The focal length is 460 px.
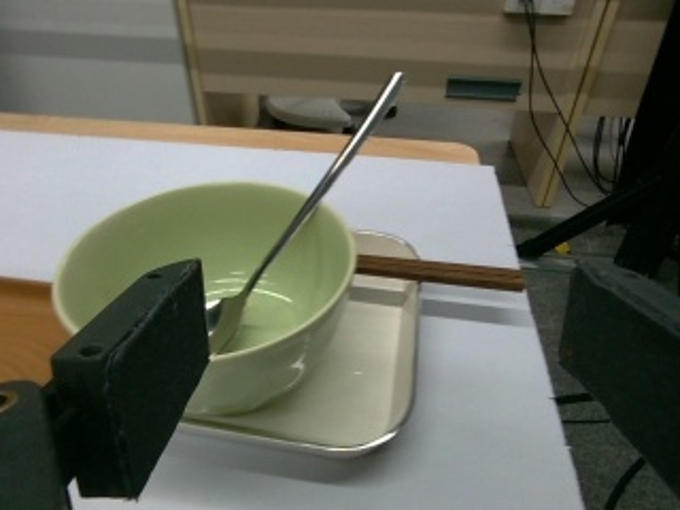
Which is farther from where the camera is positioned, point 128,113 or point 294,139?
point 128,113

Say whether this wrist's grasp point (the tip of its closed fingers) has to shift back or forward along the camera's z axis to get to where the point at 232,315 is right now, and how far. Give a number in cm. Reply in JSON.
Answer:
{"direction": "forward", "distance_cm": 9.9}

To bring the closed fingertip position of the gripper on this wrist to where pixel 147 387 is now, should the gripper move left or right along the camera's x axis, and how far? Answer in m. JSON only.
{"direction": "left", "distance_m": 0.041}

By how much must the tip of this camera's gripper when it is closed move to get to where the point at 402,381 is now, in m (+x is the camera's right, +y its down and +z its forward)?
(0.019, 0.050, 0.101)

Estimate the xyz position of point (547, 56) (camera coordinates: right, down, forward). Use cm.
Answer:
(55.8, -53.5, 122.9)

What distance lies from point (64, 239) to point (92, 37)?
52.57 inches

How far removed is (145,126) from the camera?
1.713 feet

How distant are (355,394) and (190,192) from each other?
12.9 centimetres

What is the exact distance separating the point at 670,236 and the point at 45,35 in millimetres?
1830

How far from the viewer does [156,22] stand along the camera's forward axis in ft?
4.315

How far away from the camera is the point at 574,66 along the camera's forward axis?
1232mm

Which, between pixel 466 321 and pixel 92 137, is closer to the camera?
pixel 466 321

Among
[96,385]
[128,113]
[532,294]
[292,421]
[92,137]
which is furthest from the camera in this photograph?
[128,113]

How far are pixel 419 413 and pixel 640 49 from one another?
136.1 centimetres

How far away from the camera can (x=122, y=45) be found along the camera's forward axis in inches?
53.67

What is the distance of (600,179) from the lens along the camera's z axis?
5.504ft

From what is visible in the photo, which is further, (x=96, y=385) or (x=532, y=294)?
(x=532, y=294)

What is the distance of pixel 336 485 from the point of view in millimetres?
181

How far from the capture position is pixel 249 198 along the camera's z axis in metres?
0.239

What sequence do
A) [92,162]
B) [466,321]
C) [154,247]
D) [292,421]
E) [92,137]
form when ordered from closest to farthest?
[292,421] < [154,247] < [466,321] < [92,162] < [92,137]

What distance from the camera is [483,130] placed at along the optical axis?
2056 mm

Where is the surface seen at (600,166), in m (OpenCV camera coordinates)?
(1.003, -0.339, 1.756)

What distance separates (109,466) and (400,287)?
21.9 cm

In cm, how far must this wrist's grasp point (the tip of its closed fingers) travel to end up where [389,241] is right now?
17.7

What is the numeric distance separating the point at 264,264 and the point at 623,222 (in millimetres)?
1280

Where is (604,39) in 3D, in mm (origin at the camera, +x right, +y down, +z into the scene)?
(681, -555, 1171)

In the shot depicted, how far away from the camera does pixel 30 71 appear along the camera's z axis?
1440 mm
